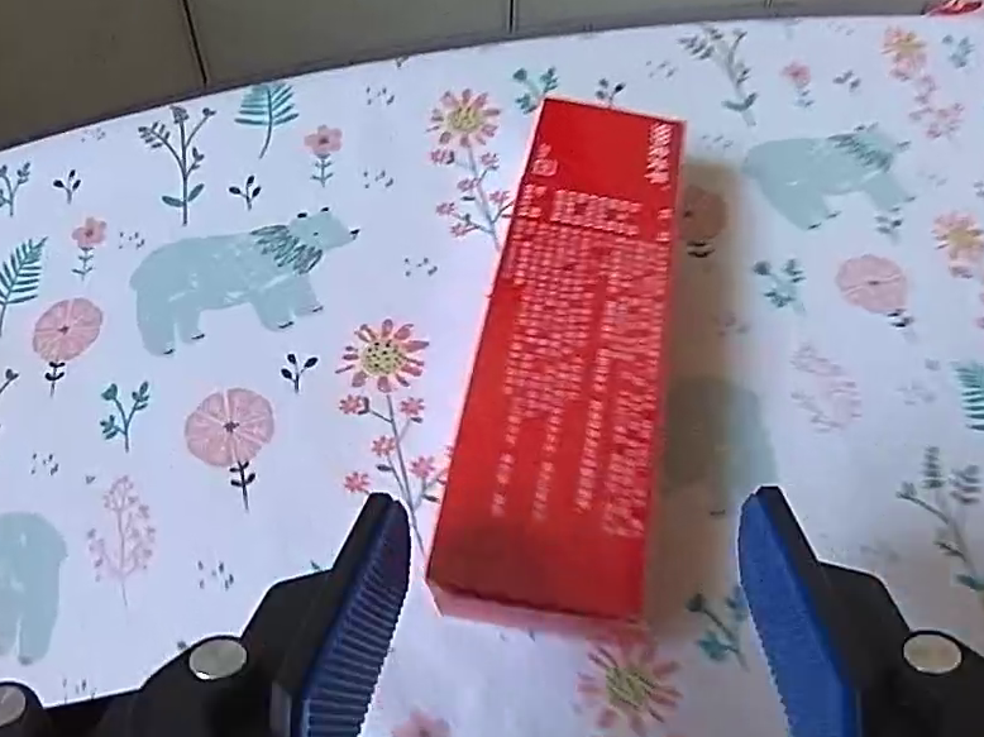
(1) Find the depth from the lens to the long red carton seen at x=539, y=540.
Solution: 13.8 centimeters
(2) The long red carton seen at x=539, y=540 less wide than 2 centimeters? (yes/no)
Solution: no
